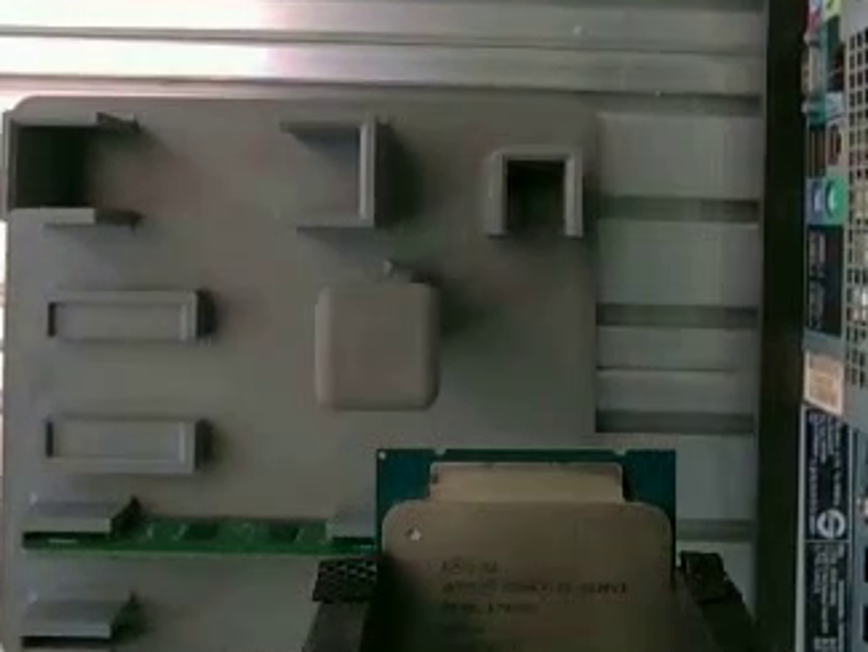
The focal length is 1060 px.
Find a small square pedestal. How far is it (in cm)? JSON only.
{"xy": [375, 340], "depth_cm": 25.1}
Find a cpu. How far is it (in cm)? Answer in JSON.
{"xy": [516, 647], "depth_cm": 15.2}
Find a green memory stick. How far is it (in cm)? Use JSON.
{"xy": [188, 535], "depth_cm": 37.2}
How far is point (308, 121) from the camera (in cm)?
35.5
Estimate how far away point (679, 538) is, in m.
0.39
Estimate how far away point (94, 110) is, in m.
0.36
